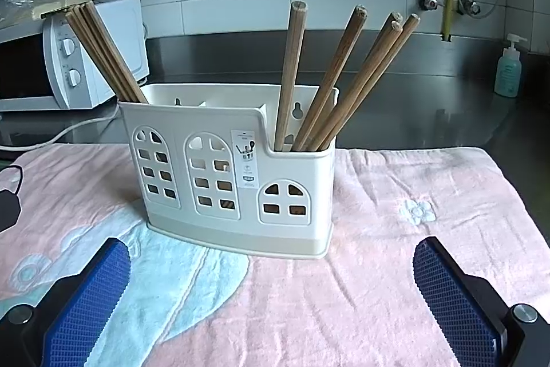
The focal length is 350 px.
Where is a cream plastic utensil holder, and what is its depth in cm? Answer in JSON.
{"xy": [214, 185], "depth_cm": 30.0}
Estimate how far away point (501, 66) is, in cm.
75.0
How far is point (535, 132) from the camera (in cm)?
55.8
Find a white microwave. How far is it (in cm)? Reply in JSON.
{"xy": [36, 63], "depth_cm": 73.7}
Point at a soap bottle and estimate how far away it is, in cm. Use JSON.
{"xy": [510, 63], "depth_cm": 72.6}
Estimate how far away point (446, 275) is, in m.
0.082
